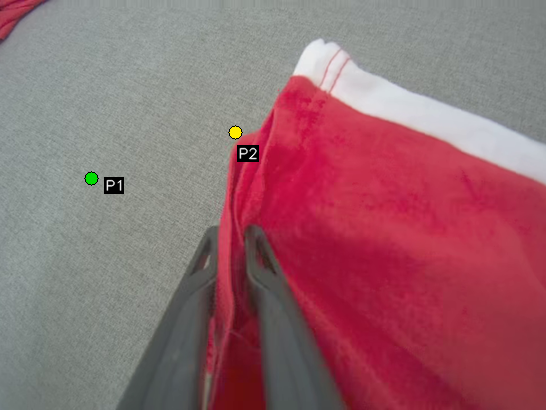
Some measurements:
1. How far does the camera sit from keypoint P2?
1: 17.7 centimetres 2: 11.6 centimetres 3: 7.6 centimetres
1
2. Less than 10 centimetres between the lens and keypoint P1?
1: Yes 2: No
2
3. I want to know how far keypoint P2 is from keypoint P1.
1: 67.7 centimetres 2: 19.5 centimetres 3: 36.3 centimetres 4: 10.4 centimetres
4
